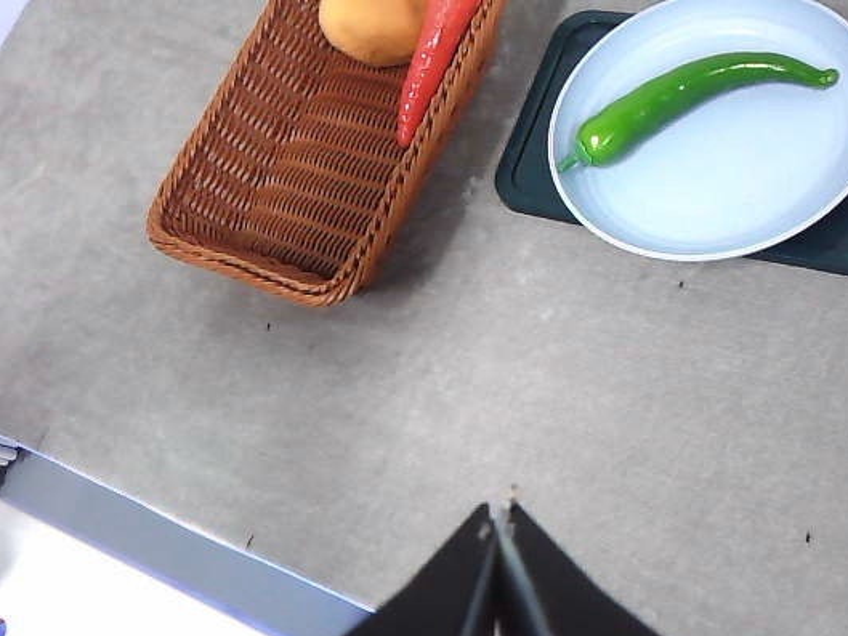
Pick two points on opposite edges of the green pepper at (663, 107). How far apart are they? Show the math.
Real size ~ 14.1 cm
Edges: (576, 138), (798, 61)
Size in pixels = sqrt((798 - 576)**2 + (138 - 61)**2) = 235 px
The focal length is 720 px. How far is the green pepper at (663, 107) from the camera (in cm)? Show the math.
Distance = focal length * real size / size in pixels = 720 * 14.1 / 235 = 43.2 cm
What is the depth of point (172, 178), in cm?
53.4
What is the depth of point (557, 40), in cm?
52.8
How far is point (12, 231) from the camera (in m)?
0.66
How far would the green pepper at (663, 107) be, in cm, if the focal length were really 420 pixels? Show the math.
Distance = focal length * real size / size in pixels = 420 * 14.1 / 235 = 25.2 cm
